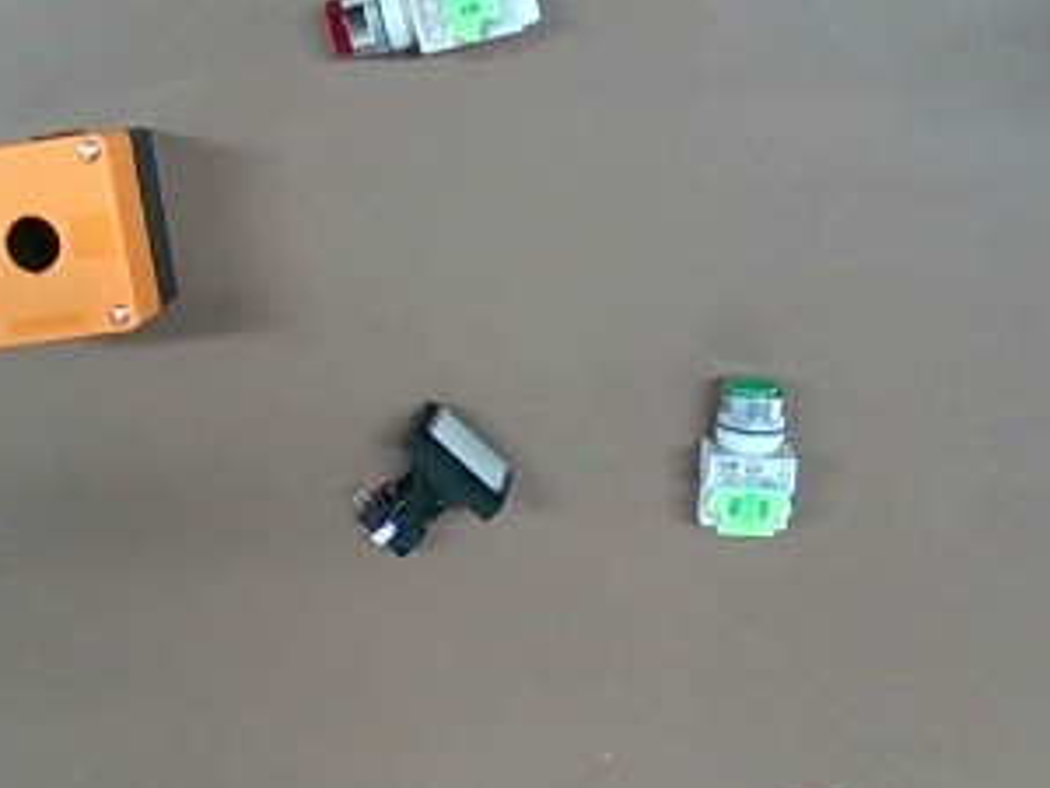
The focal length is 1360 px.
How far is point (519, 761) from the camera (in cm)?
62.7
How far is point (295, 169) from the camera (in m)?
0.576
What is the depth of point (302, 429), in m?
0.599
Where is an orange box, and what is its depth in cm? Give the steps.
Position in the image: (50, 225)
Edges: (37, 142), (69, 339)
Size in pixels = sqrt((69 - 37)^2 + (339 - 142)^2) = 200 px
True size: about 7.7 cm
Depth = focal length * true size / size in pixels = 1360 * 7.7 / 200 = 52.4 cm
